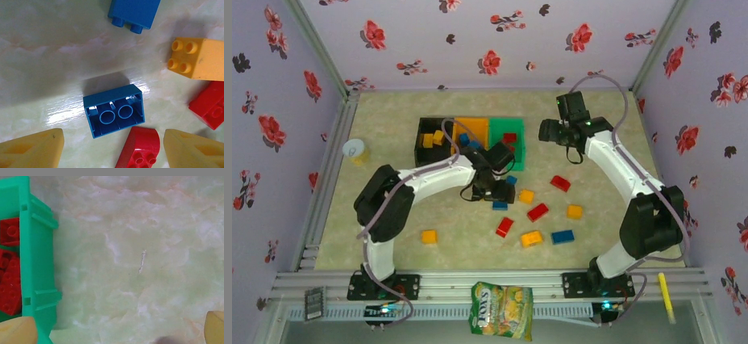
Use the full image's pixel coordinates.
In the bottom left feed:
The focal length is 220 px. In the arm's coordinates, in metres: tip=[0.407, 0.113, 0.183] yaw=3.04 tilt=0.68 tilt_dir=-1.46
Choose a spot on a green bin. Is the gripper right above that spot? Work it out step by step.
Green bin: at (41, 266)
Where the gripper would land: (143, 301)
Gap right in the picture: about -0.104 m
Gap up in the picture: about 0.040 m
Picture right, in the arm's axes = (cos(yaw), sin(yaw)) = (cos(3.04), sin(3.04)) = (-0.995, 0.101)
Picture up, in the arm's axes = (-sin(yaw), cos(yaw)) = (-0.101, -0.995)
Move = gap right * picture right + gap up * picture up = -0.104 * (-0.995, 0.101) + 0.040 * (-0.101, -0.995) = (0.099, -0.050) m
Goal = tip + move = (0.407, 0.113) + (0.099, -0.050) = (0.506, 0.063) m
Length of the move = sqrt(0.099^2 + (-0.050)^2) = 0.111 m
Lined up (within 0.02 m)? 0.111 >= 0.02, so no
